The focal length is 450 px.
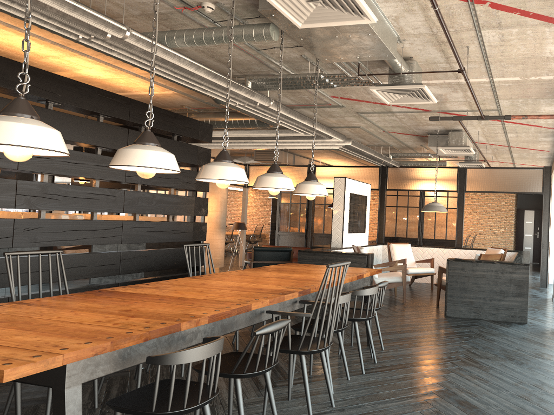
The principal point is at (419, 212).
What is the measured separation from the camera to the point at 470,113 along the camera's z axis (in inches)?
280

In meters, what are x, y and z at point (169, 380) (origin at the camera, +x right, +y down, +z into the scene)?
(-1.27, 0.85, 2.28)

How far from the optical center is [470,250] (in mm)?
9877

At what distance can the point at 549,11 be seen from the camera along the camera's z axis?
369 centimetres

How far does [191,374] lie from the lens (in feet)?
12.1

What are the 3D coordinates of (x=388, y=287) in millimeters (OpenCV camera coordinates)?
(-507, 1240, 7415)

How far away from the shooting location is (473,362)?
4324 mm

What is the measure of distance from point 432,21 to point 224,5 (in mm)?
1776

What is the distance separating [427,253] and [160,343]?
8.14m

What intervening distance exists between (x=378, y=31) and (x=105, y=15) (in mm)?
2071

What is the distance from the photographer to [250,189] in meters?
17.6

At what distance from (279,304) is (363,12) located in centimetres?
206

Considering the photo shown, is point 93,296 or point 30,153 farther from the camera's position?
point 93,296

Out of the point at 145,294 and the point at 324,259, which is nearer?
the point at 145,294

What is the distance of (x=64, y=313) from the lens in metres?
2.25

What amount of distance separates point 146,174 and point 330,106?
184 inches

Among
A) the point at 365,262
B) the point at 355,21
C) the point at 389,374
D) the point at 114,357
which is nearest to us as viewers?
the point at 114,357

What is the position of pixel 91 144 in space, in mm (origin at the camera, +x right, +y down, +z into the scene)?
(-3783, -784, 5179)

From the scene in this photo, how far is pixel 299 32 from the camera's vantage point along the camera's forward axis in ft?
12.2

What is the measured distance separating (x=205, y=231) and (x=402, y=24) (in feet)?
15.8

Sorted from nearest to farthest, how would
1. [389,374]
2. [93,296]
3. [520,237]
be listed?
[93,296]
[389,374]
[520,237]

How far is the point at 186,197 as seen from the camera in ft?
21.8

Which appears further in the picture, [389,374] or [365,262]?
[365,262]
